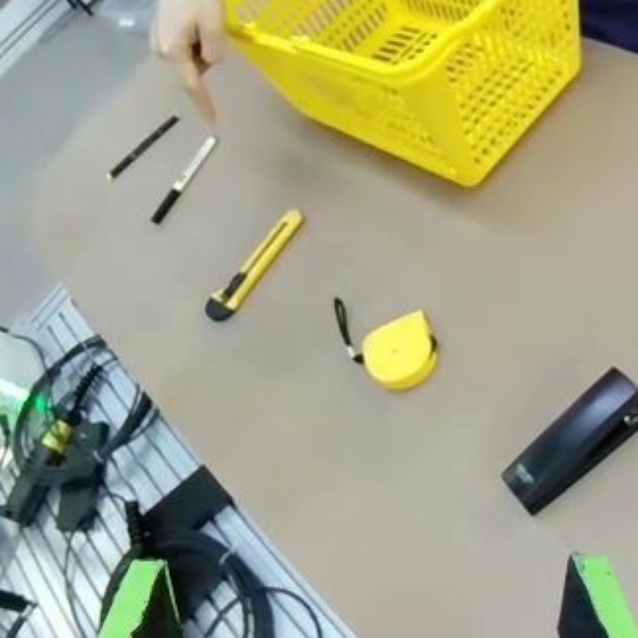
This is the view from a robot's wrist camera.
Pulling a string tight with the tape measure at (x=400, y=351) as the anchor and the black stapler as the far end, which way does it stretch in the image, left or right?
Right

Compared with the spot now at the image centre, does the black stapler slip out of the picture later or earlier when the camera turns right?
Later

